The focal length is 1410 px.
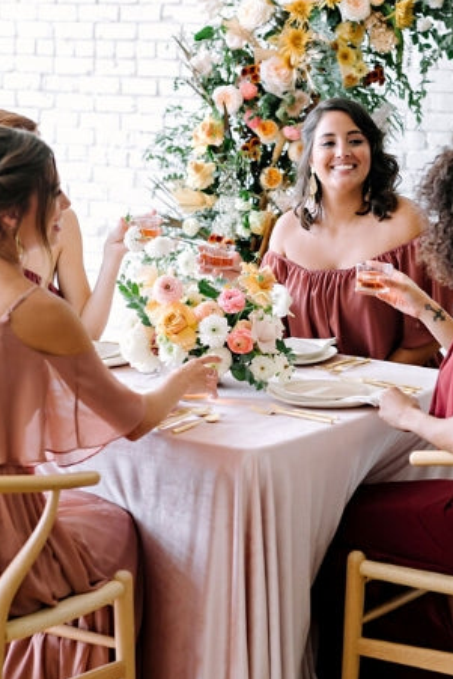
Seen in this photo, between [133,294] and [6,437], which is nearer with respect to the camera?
[6,437]

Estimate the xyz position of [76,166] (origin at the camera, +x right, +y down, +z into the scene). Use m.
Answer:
(-0.67, -0.77, 6.23)

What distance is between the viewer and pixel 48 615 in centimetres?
256

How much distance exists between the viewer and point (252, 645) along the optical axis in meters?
2.77

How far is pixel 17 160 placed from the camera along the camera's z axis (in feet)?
8.31

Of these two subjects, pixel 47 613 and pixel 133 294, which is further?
pixel 133 294

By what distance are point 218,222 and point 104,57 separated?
178 cm

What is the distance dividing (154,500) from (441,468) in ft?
2.63

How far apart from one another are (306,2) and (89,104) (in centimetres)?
193

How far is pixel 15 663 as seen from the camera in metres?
2.87

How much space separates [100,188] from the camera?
6177 mm

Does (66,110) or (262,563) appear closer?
(262,563)

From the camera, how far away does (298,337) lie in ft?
13.1

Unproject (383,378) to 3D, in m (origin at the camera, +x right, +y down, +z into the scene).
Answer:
(0.37, 0.09, 3.37)

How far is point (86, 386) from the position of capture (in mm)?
2611

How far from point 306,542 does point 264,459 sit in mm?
256

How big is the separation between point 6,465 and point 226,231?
2129 millimetres

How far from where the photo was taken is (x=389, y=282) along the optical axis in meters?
3.32

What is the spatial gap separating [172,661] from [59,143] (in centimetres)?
378

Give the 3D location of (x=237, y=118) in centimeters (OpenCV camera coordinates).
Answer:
(3, -72, 459)

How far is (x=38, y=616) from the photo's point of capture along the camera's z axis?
100 inches

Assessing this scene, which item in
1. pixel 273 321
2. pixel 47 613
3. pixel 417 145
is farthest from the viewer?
pixel 417 145

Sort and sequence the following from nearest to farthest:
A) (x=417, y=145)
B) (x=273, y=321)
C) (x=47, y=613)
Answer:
(x=47, y=613) < (x=273, y=321) < (x=417, y=145)
